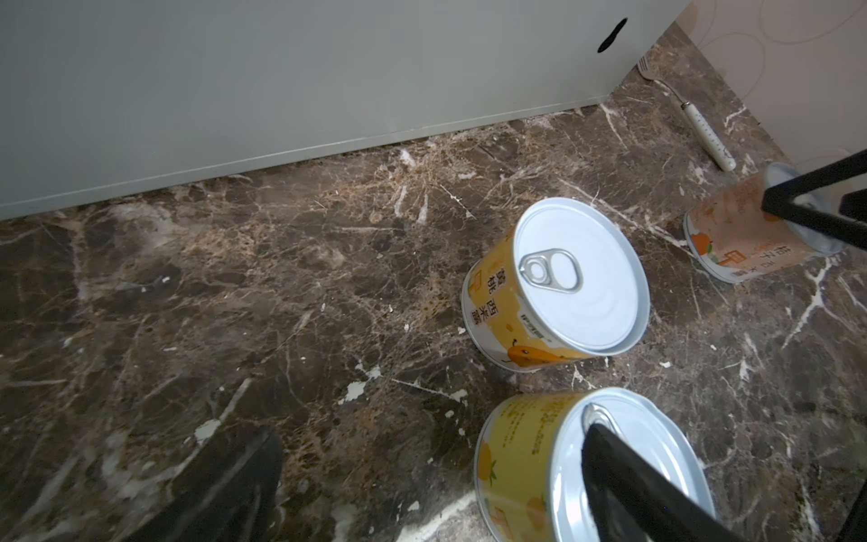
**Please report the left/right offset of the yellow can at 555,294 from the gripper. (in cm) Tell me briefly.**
Maybe 5.8 centimetres right.

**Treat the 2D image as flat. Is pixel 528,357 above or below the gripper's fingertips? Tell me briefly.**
Pixel 528,357 appears above the gripper's fingertips in the 2D image.

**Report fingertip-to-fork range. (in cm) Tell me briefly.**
Looks like 43.6 centimetres.

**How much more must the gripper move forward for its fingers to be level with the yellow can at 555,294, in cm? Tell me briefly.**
5.5 centimetres along the approach axis.

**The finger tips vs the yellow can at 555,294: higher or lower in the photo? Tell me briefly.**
The finger tips are lower in the photo.

